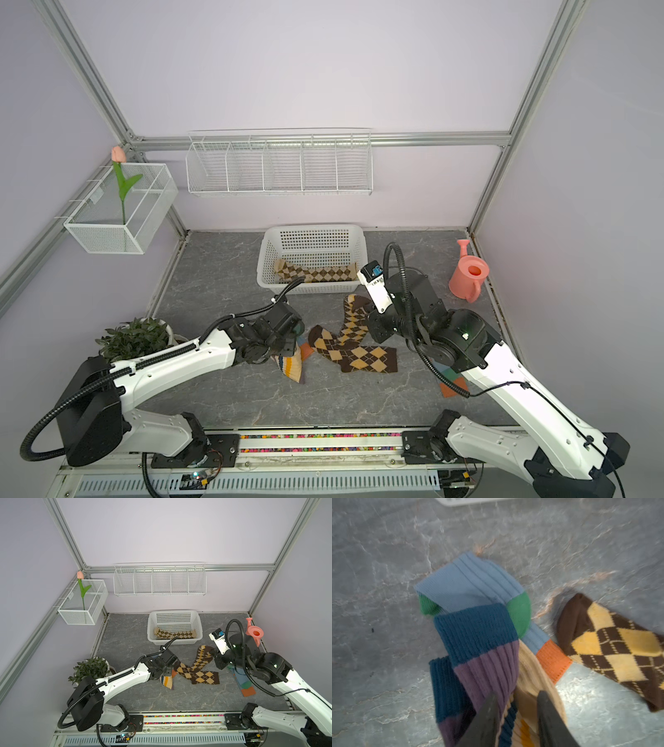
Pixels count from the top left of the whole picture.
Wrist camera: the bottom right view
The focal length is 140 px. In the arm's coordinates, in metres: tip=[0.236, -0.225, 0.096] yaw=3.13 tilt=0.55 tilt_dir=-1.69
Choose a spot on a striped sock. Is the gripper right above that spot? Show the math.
Striped sock: pixel (485, 661)
Where the gripper would land: (513, 694)
Offset right in the image: about -0.021 m
Offset up in the image: about 0.023 m
Image right, in the arm's axes = (cos(yaw), sin(yaw)) = (cos(3.13), sin(3.13)) = (-1.000, 0.012)
Image up, in the arm's axes = (-sin(yaw), cos(yaw)) = (-0.012, -1.000)
Move = offset right * image right + offset up * image up = -0.021 * (-1.000, 0.012) + 0.023 * (-0.012, -1.000) = (0.021, -0.023) m
Target = tip + move = (0.236, -0.225) + (0.021, -0.023) = (0.257, -0.248) m
Distance to move = sqrt(0.021^2 + (-0.023)^2) = 0.031 m
Lined up (within 0.02 m)? 0.031 >= 0.02, so no
